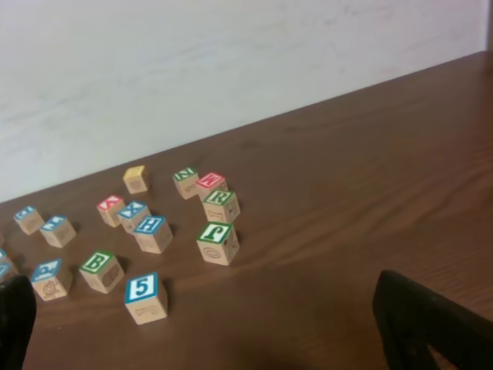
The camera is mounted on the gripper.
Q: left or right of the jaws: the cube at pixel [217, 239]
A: Right
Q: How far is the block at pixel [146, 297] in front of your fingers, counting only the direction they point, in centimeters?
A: 15.0cm
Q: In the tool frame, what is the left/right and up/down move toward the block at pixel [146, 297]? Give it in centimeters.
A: Left: 4.7cm; down: 13.9cm
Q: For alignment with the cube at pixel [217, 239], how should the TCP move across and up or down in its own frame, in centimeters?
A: Right: 1.6cm; down: 11.4cm
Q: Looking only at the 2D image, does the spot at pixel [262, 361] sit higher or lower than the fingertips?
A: Lower
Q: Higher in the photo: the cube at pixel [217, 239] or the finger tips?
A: The cube at pixel [217, 239]
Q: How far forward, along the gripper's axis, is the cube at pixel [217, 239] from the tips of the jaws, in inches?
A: 7.9in
